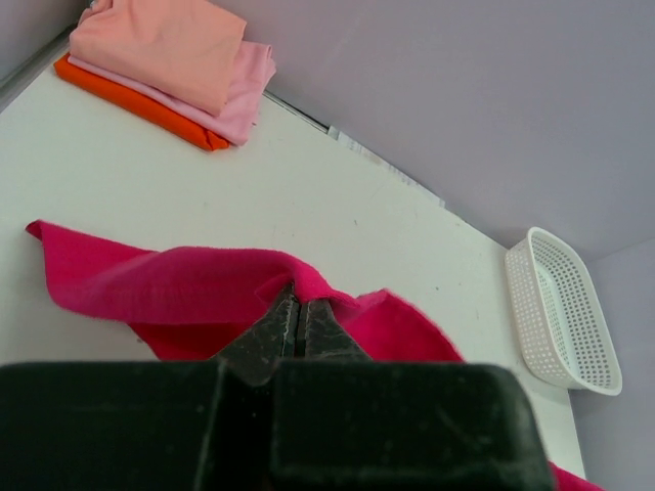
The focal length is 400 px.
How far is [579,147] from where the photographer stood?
2.501 ft

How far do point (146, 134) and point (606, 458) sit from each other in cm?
103.3

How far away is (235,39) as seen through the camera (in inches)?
25.02

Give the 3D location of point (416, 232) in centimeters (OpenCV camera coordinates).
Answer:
(19.2, -3.3, 80.3)

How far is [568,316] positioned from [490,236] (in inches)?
10.31

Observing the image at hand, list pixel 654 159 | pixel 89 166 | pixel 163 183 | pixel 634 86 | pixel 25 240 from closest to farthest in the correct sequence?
pixel 25 240 < pixel 89 166 < pixel 163 183 < pixel 634 86 < pixel 654 159

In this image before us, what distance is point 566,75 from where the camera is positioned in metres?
0.66

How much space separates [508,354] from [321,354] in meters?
0.83

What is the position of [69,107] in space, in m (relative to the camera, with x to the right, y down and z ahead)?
(-0.328, -0.185, 0.520)

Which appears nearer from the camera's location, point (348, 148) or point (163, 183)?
point (163, 183)

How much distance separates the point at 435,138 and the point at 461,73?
0.470 feet

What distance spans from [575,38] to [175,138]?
62.9cm

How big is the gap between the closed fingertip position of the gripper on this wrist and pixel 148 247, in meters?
0.41

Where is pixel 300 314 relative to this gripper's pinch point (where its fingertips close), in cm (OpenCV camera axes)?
(-0.1, 0.3, -2.5)

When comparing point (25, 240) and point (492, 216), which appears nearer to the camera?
point (25, 240)

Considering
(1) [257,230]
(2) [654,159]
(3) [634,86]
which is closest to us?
(1) [257,230]

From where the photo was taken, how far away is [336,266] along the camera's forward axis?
2.135ft

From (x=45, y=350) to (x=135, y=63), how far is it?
0.38m

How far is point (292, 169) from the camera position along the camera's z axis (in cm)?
69.3

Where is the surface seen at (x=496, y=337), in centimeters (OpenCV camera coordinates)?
(35.5, 17.6, 80.2)

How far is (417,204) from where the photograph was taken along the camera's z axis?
848 mm

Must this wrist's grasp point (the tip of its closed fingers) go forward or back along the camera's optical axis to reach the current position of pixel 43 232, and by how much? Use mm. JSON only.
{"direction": "forward", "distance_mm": 271}

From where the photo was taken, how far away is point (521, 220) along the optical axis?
939 millimetres

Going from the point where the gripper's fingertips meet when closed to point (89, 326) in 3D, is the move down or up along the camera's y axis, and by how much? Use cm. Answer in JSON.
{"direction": "down", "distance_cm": 6.6}

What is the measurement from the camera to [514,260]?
89.7 centimetres

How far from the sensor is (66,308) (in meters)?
0.41

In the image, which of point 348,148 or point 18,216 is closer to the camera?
point 18,216
